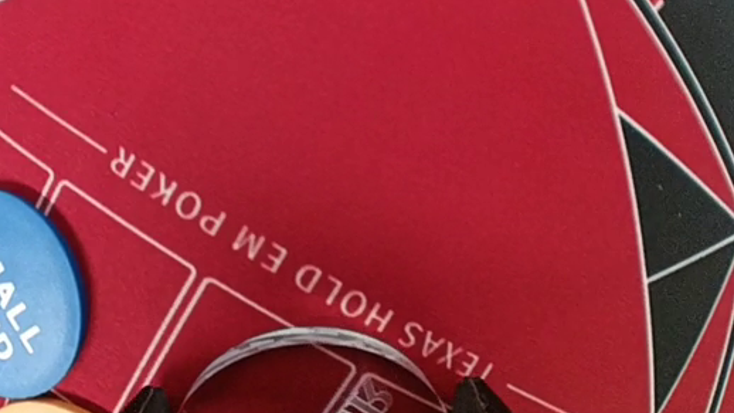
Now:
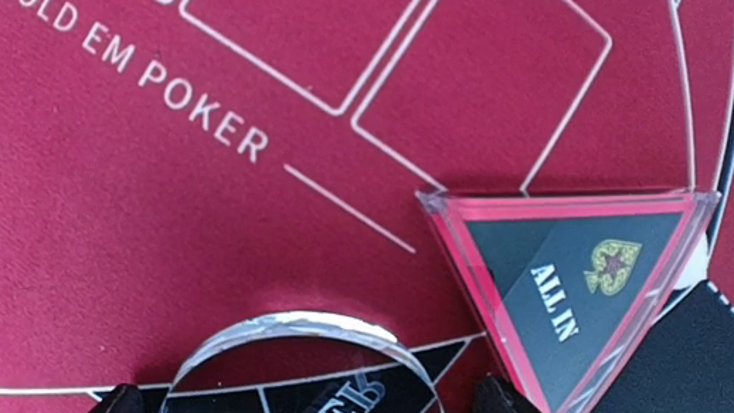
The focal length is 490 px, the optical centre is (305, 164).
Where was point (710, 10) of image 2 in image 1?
[686, 404]
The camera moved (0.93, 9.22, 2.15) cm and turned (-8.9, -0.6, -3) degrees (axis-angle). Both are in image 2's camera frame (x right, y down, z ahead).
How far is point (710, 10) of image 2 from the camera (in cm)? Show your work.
Same point in image 1: (686, 404)
Lens distortion: too large to triangulate
Depth ≈ 8.3 cm
